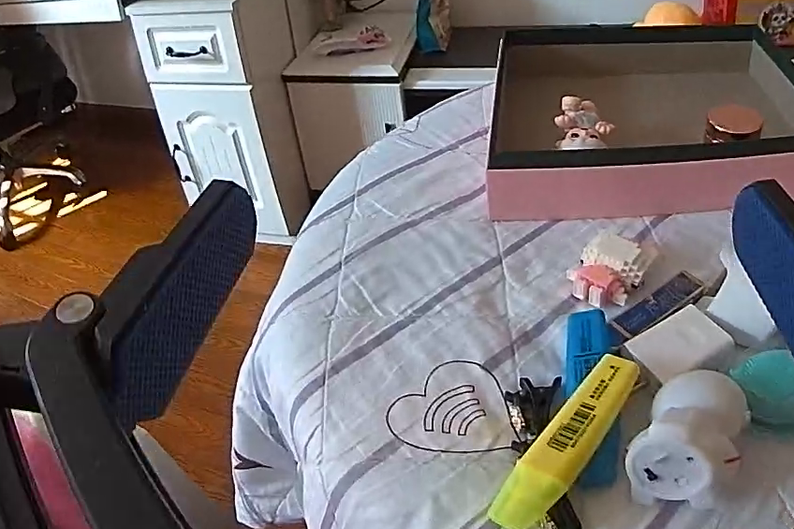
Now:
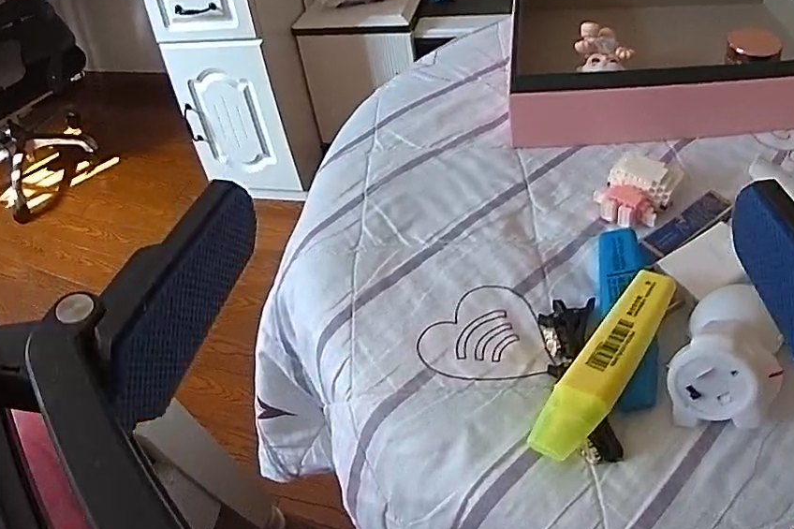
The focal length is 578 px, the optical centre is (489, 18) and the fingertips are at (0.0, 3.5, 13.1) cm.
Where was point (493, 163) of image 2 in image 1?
[470, 237]
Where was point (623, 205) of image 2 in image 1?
[594, 285]
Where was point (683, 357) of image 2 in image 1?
[642, 441]
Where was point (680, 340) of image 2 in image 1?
[641, 422]
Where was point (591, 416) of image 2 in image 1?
[549, 494]
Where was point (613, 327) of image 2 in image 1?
[575, 409]
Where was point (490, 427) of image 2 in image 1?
[453, 498]
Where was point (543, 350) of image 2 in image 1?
[508, 426]
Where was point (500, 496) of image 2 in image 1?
out of view
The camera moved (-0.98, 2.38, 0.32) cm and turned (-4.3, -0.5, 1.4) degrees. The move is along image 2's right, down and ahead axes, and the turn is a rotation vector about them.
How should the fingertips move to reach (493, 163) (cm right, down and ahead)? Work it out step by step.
Match in image 1: (470, 237)
Lens distortion: too large to triangulate
Estimated depth ~ 39.2 cm
Right of the camera ~ 0.3 cm
Down from the camera ~ 10.1 cm
From the fingertips = (right, down, depth) - fingertips = (0.3, 10.1, 39.2) - (0.0, 3.5, 13.1) = (0.3, 6.6, 26.1) cm
Between the fingers? no
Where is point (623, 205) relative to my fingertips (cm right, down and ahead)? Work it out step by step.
Match in image 1: (594, 285)
Lens distortion: too large to triangulate
Estimated depth ~ 32.2 cm
Right of the camera ~ 7.9 cm
Down from the camera ~ 11.1 cm
From the fingertips = (right, down, depth) - fingertips = (7.9, 11.1, 32.2) - (0.0, 3.5, 13.1) = (7.9, 7.6, 19.1) cm
Between the fingers? no
